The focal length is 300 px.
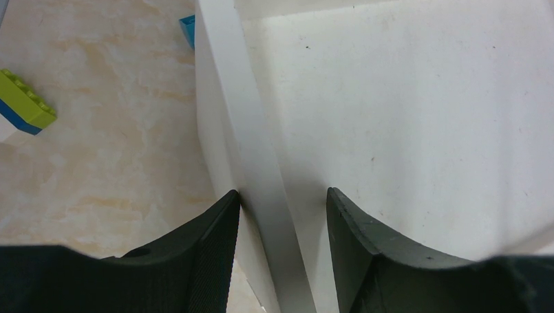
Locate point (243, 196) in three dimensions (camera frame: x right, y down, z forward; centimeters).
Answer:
(-1.4, 1.7, 12.8)

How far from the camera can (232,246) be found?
12.0 cm

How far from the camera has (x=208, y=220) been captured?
10.1cm

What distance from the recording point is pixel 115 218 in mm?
342

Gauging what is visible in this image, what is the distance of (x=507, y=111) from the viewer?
0.613ft

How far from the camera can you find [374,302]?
6.9cm

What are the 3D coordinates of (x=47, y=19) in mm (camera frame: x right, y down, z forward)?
(-270, -161, 352)

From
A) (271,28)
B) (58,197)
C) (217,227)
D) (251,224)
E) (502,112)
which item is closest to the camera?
(217,227)

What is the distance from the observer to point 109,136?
0.352 metres

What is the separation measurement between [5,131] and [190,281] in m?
0.347

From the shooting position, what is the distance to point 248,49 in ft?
0.508

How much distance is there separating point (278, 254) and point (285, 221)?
0.53 inches

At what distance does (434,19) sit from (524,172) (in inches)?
4.44

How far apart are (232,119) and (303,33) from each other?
7.8 cm

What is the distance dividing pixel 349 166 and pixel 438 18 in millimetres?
114

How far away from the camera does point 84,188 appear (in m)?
0.338

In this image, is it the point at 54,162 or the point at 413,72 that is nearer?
the point at 413,72

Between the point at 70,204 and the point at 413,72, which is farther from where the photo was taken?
the point at 70,204

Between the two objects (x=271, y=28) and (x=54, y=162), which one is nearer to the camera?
(x=271, y=28)

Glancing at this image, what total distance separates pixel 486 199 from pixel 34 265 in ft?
0.691

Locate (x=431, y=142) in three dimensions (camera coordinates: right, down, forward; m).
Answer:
(0.091, -0.008, 0.172)

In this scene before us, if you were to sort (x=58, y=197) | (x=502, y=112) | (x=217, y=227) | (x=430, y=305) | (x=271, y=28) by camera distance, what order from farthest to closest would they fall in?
(x=58, y=197), (x=502, y=112), (x=271, y=28), (x=217, y=227), (x=430, y=305)

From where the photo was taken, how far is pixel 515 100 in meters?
0.189
